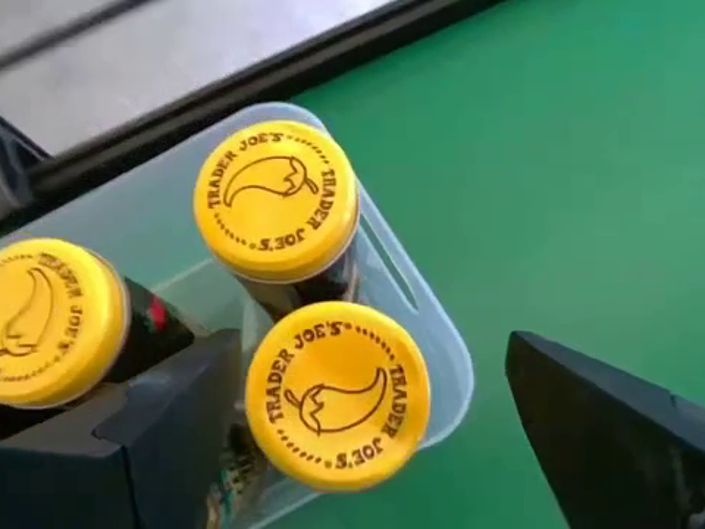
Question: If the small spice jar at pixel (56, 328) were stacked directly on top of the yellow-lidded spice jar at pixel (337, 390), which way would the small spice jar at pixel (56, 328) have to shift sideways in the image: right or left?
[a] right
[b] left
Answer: [a]

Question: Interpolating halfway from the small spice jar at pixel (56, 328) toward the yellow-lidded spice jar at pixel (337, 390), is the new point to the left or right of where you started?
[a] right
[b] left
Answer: [a]

